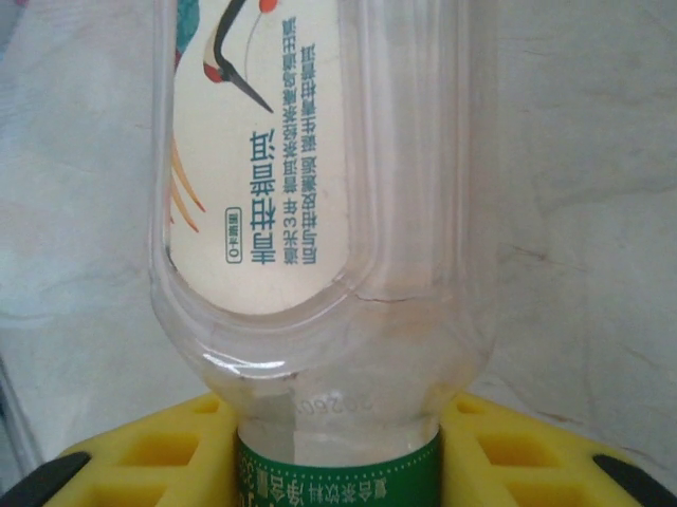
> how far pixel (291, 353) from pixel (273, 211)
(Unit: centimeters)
It's about 2.1 cm.
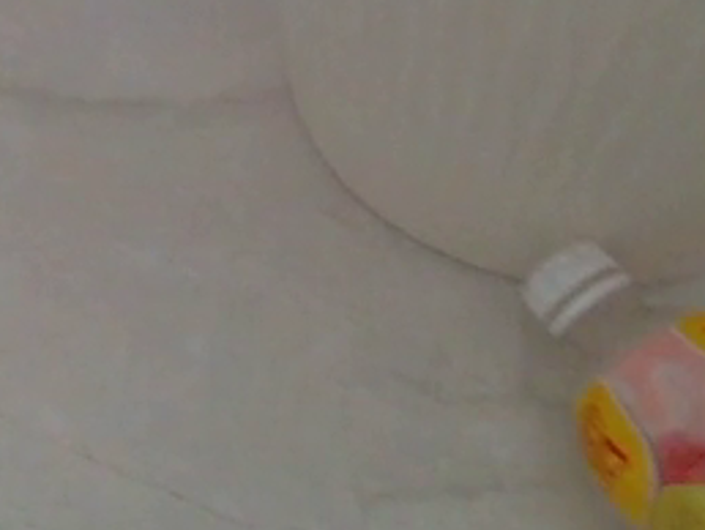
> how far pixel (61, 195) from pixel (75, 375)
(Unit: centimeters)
It's about 7.8 cm.
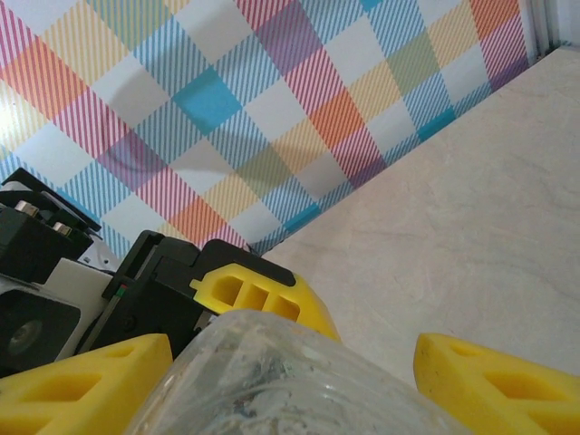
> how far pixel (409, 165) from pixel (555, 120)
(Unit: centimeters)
It's about 23.0 cm.
